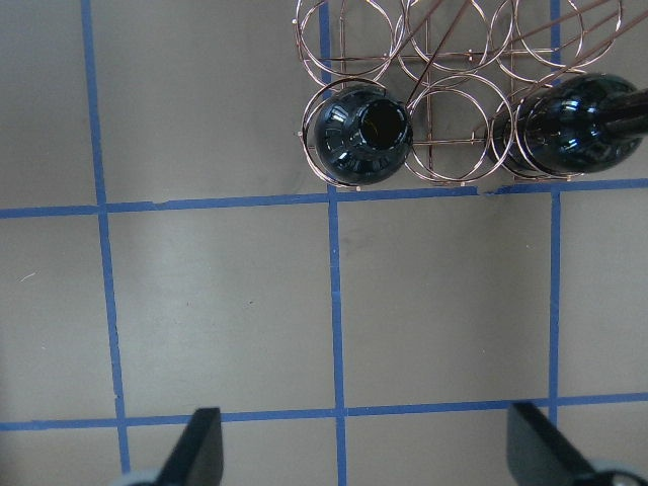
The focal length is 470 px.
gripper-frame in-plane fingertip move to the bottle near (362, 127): right 1 centimeter; up 11 centimeters
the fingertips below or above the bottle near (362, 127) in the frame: below
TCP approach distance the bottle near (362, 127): 9 centimeters
